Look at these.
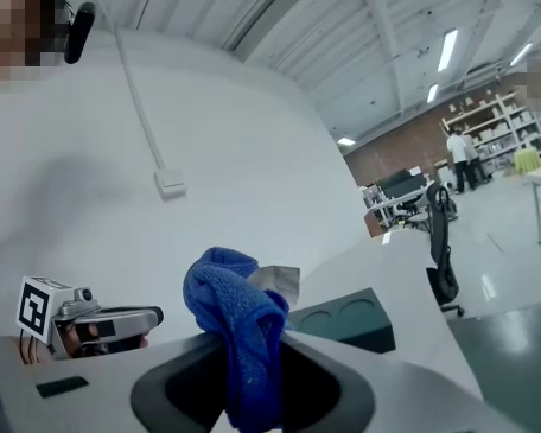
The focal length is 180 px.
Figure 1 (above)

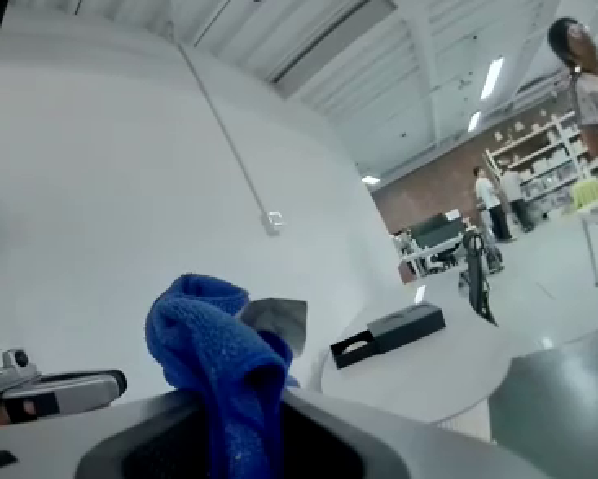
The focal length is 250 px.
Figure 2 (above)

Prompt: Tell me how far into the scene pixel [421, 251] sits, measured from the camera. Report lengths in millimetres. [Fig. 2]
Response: 4033 mm

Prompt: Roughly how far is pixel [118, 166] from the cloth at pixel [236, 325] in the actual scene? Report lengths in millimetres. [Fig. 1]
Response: 636 mm

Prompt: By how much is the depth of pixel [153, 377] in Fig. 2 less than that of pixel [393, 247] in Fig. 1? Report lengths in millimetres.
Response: 274 mm

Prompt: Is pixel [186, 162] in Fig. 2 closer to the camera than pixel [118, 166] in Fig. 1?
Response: no

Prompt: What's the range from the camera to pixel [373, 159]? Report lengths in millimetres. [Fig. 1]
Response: 5009 mm

